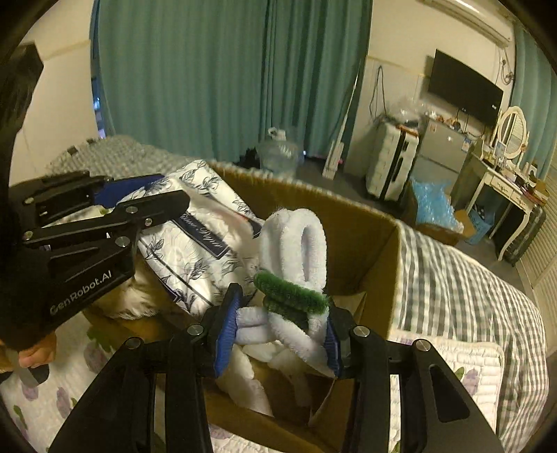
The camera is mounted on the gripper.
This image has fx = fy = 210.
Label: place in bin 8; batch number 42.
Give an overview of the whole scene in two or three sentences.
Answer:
An open cardboard box holding a patterned plastic package and white items sits on a surface with floral and checked fabric, while black gripper jaws hold a white item with a green band over it. Behind it is a room with teal curtains, a white suitcase, a dark wall-mounted screen and a small table with an oval mirror.
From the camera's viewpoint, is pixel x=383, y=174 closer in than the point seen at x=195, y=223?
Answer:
No
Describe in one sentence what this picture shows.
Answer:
Black gripper jaws hold a looped white item with a green band above an open cardboard box of packaged and white items in a room.
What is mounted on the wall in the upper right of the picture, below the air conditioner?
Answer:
It is a dark flat screen, like a television.
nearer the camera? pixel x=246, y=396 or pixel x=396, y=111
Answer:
Pixel x=246, y=396
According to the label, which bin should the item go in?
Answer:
It should go in bin 8.
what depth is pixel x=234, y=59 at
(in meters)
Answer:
1.22 metres
